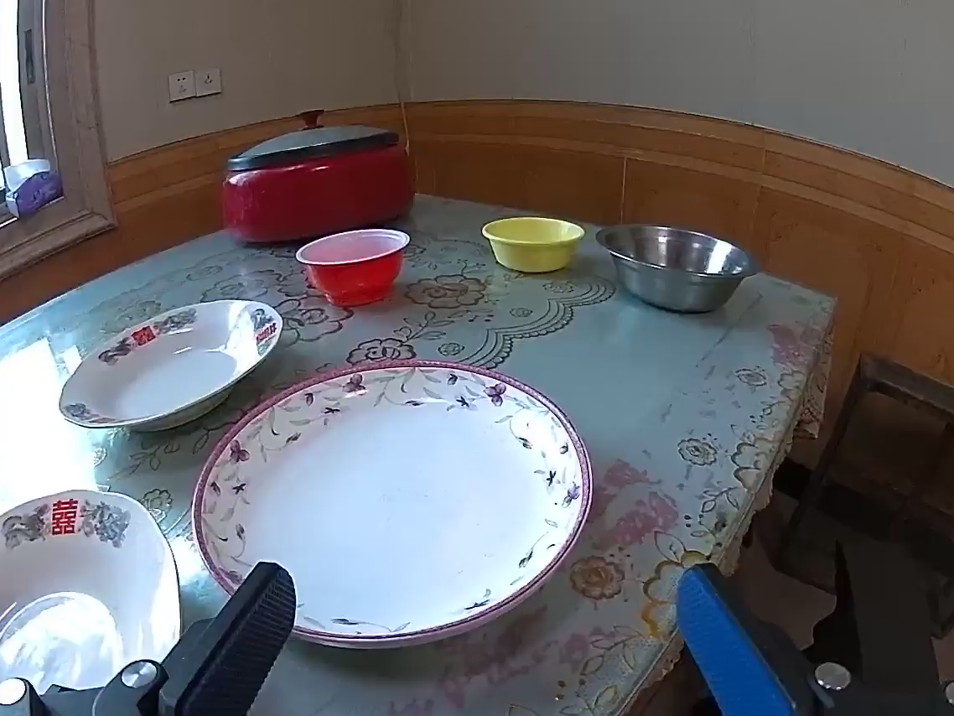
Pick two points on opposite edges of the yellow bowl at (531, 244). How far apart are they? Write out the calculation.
Real size ~ 9.4 cm
Edge pixels: (491, 245), (576, 245)
Size in pixels = 576 - 491 = 85 px
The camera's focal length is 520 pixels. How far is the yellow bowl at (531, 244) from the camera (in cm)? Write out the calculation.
Distance from the camera = focal length * real size / size in pixels = 520 * 9.4 / 85 = 57.5 cm
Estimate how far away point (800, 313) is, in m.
0.50
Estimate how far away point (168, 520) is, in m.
0.26
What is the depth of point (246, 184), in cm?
65.6
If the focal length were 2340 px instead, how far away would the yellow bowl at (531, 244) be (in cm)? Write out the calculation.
Distance from the camera = focal length * real size / size in pixels = 2340 * 9.4 / 85 = 258.8 cm
